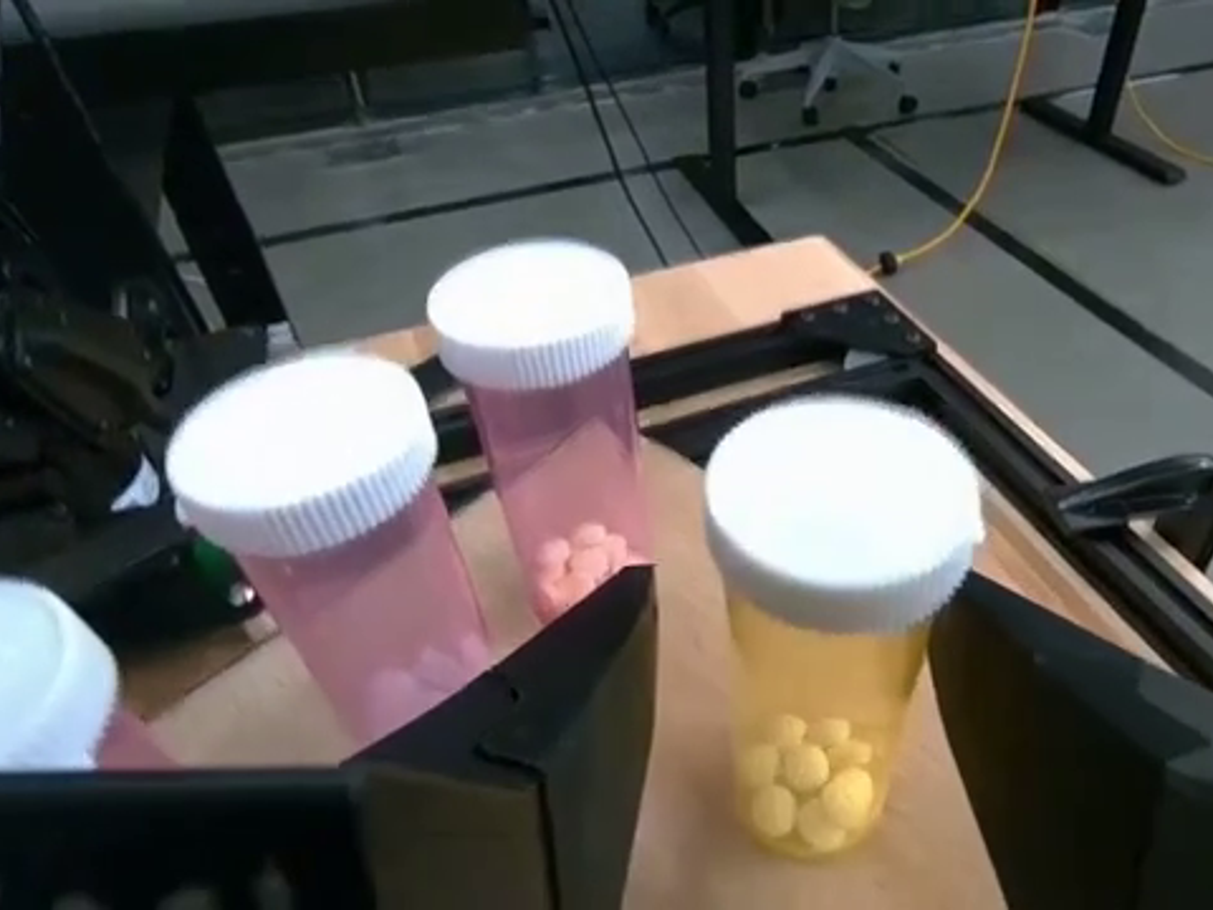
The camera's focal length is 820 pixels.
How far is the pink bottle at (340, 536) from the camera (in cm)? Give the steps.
True size ≈ 2.3 cm
Edge pixels: (261, 597), (430, 470)
Size in pixels = √((430 − 261)² + (597 − 470)²) = 211 px
Distance = focal length × true size ÷ size in pixels = 820 × 2.3 ÷ 211 = 8.9 cm
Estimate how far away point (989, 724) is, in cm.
8.5
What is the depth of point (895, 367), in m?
0.411
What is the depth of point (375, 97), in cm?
304.3
